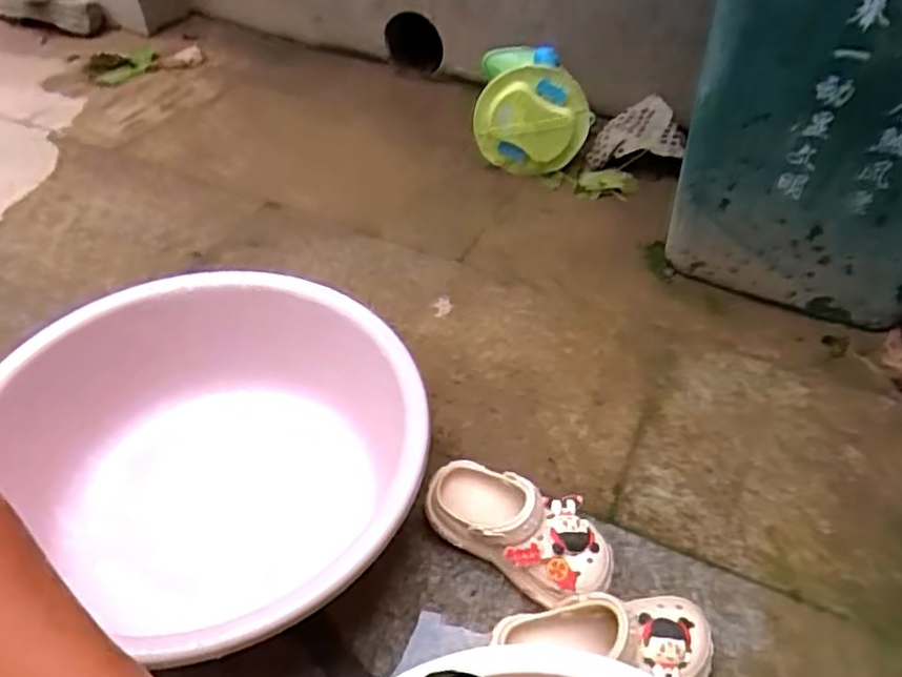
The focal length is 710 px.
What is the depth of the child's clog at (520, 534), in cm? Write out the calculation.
Edge pixels: (438, 469), (609, 587)
Physical span ≈ 18.5 cm
Apparent span = √((609 − 438)² + (587 − 469)²) = 208 px
Depth = focal length × physical span / apparent span = 710 × 18.5 / 208 = 63.1 cm
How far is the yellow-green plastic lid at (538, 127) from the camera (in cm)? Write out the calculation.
Edge pixels: (472, 122), (590, 122)
Physical span ≈ 18.1 cm
Apparent span = 590 − 472 = 118 px
Depth = focal length × physical span / apparent span = 710 × 18.1 / 118 = 108.9 cm
